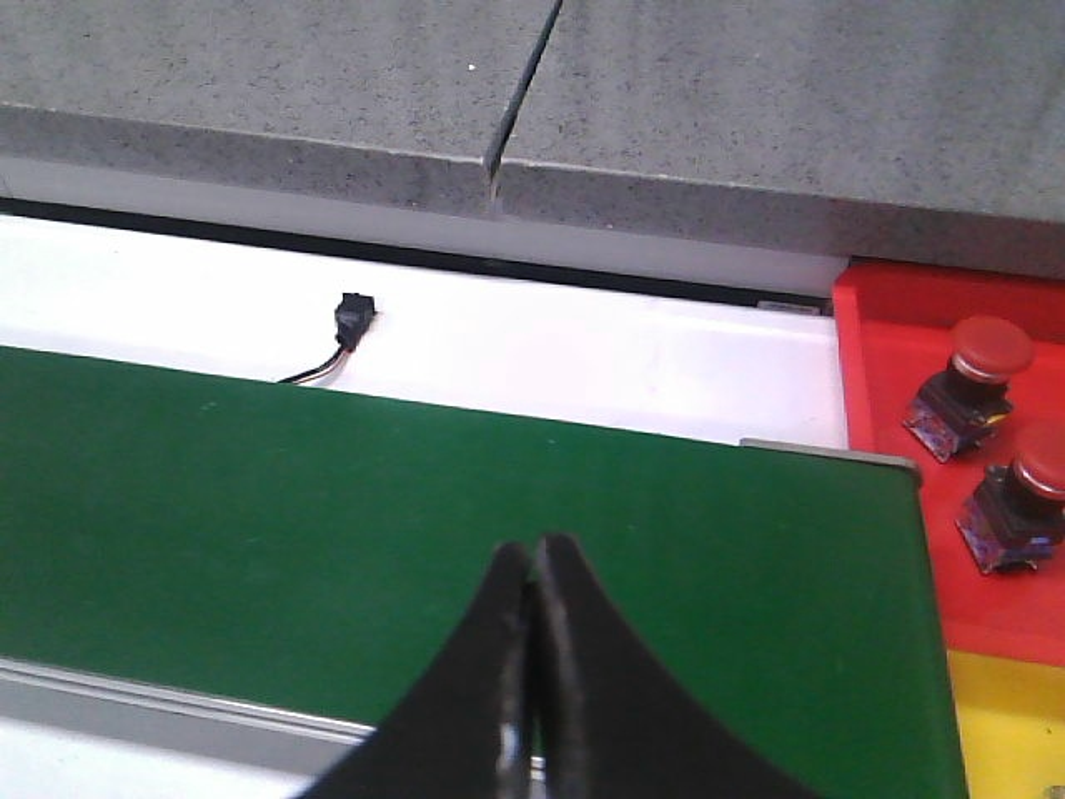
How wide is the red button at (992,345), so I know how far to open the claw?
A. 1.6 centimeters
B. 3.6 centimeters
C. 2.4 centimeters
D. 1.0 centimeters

B

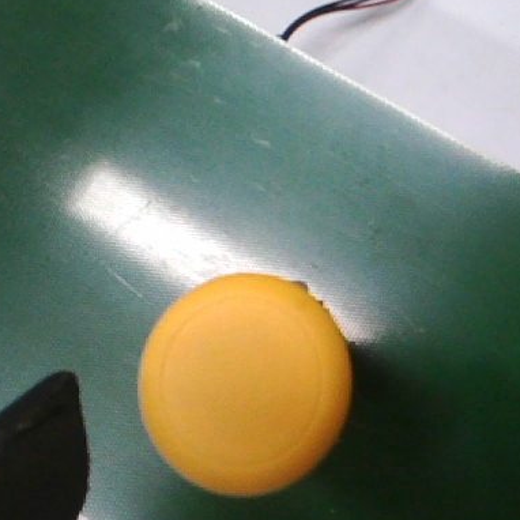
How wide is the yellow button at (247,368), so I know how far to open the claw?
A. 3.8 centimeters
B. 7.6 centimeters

A

